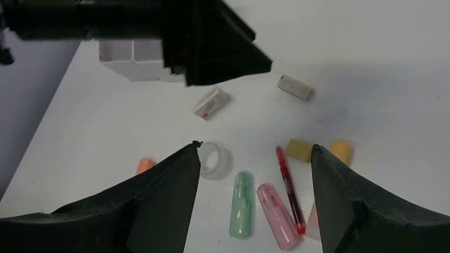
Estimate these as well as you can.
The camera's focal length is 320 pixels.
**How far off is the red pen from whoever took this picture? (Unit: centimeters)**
39.7

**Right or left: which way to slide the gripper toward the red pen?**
right

